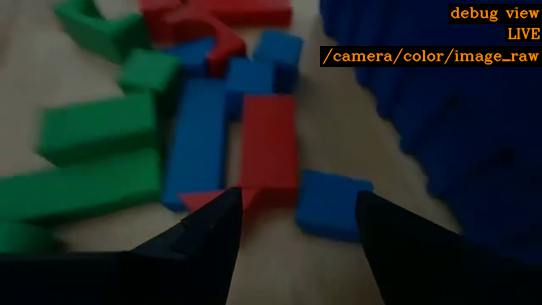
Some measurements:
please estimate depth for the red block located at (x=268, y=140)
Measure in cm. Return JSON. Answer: {"estimate_cm": 15.2}
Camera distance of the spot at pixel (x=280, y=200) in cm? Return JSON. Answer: {"estimate_cm": 15.0}
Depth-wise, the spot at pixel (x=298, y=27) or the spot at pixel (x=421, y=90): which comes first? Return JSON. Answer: {"estimate": "spot at pixel (x=421, y=90)"}
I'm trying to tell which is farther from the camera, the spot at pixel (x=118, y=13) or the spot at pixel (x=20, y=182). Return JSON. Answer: {"estimate": "spot at pixel (x=118, y=13)"}
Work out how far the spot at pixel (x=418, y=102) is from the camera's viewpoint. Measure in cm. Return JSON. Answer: {"estimate_cm": 15.8}
